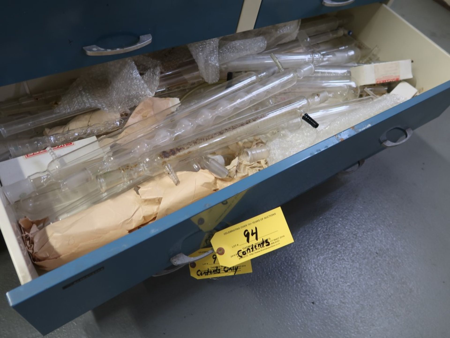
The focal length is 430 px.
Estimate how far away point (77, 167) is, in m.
0.738
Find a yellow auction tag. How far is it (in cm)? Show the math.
Location: (251, 238)
Edge pixels: (215, 252), (286, 224)
Apparent span = sqrt((286 - 215)^2 + (252 - 224)^2) = 76 px
Real span: about 12.7 cm
Depth = focal length * real span / apparent span = 430 * 12.7 / 76 = 71.9 cm
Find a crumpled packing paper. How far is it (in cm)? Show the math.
Location: (123, 215)
Edge pixels: (29, 251), (265, 161)
Apparent span = sqrt((265 - 29)^2 + (251 - 161)^2) = 253 px
Real span: about 39.0 cm
Depth = focal length * real span / apparent span = 430 * 39.0 / 253 = 66.3 cm
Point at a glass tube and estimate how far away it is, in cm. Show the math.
Location: (147, 138)
Edge pixels: (5, 194), (296, 75)
Apparent span = sqrt((296 - 5)^2 + (194 - 75)^2) = 314 px
Real span: about 55.9 cm
Depth = focal length * real span / apparent span = 430 * 55.9 / 314 = 76.6 cm
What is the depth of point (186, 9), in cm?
71.2
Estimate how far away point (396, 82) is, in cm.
99.6
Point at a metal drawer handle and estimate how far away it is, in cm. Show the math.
Location: (126, 49)
Edge pixels: (86, 53), (151, 41)
Apparent span = sqrt((151 - 86)^2 + (53 - 41)^2) = 66 px
Real span: about 10.5 cm
Depth = focal length * real span / apparent span = 430 * 10.5 / 66 = 68.4 cm
